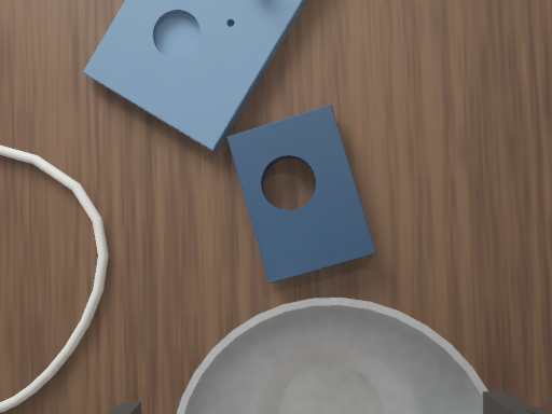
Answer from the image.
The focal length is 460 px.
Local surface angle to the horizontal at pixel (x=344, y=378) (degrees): 0
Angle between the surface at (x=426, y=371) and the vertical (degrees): 36
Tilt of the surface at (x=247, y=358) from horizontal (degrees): 53
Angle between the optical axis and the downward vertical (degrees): 6
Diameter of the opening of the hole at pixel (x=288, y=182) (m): 0.03
